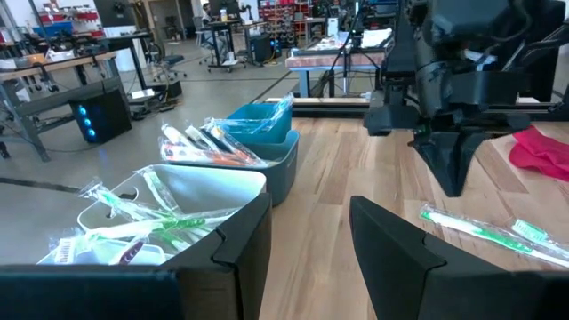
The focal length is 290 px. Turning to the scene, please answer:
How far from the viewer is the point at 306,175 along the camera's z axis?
1.700ft

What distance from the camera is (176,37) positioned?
508.5 centimetres

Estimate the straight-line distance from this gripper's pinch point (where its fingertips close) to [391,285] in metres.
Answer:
0.041

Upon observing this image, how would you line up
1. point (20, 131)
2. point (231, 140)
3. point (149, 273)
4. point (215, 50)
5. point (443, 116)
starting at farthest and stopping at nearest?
point (215, 50) → point (20, 131) → point (231, 140) → point (443, 116) → point (149, 273)

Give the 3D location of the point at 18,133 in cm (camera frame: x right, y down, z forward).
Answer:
(-280.5, -30.1, 298.1)

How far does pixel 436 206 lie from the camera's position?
411 millimetres

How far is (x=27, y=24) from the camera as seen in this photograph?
3.319m

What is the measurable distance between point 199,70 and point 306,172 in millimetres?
5445

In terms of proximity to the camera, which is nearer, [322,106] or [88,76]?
[322,106]

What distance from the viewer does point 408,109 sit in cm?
31.5

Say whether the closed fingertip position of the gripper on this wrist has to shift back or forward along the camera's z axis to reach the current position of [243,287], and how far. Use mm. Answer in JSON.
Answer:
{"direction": "back", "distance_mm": 46}

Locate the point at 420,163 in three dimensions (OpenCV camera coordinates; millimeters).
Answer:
(245, 1, 521)

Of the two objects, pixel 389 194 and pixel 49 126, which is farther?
pixel 49 126

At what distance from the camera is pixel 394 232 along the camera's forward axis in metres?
0.075

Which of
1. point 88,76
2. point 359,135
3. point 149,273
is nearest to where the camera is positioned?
point 149,273

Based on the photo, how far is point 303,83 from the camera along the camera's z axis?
179.5 cm

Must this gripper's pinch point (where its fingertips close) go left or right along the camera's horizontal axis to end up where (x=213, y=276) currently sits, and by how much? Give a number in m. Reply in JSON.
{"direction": "left", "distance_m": 0.021}

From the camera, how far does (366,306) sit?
0.284 metres

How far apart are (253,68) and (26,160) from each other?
11.569 feet

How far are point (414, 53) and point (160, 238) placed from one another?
38.0 cm

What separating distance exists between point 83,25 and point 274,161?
443.6 cm

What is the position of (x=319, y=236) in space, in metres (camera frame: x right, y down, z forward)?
(0.044, 0.096, 0.378)

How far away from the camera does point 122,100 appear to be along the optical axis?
331.6cm

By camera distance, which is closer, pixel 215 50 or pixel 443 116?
pixel 443 116

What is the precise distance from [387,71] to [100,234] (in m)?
0.639

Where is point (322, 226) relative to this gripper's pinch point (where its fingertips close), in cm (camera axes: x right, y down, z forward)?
(3.9, 6.8, 28.6)

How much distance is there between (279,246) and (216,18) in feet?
17.664
